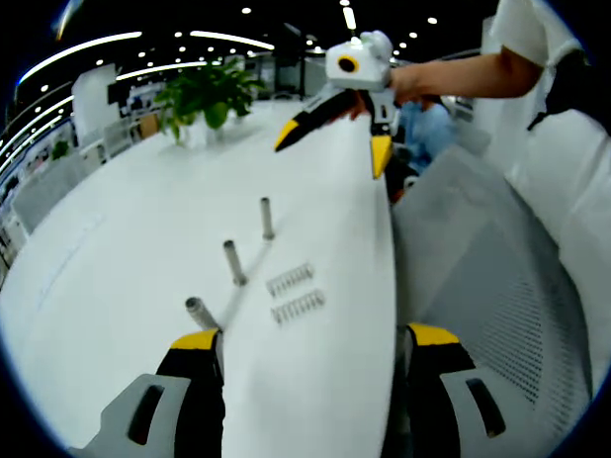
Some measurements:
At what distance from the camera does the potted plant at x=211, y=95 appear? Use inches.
Roughly 18.9 in from the viewpoint.
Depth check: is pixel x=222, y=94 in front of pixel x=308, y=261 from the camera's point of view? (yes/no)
No.
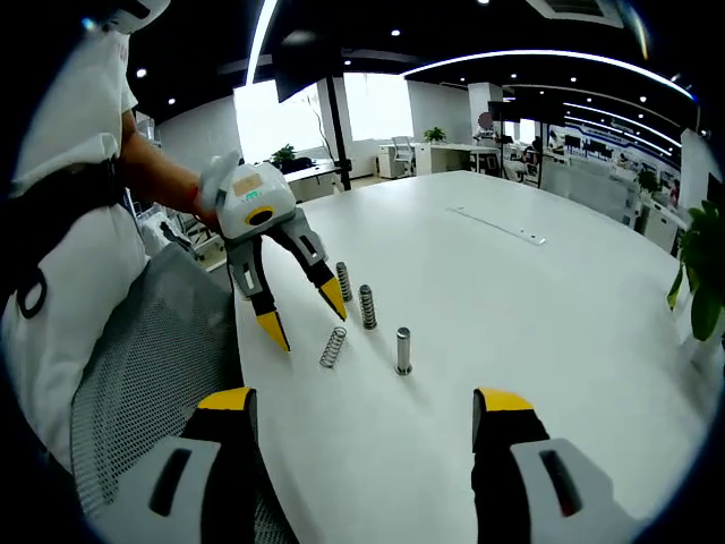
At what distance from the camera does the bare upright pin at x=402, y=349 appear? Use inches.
Roughly 8.3 in from the viewpoint.
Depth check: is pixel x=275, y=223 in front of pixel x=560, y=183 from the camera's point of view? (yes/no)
Yes.
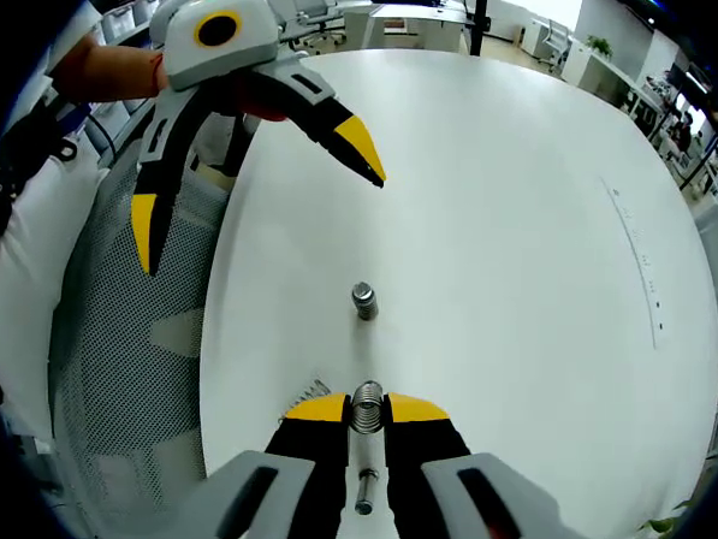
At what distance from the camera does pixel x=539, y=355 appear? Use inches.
Roughly 7.1 in from the viewpoint.
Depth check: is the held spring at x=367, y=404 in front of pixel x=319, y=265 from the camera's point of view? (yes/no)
Yes.
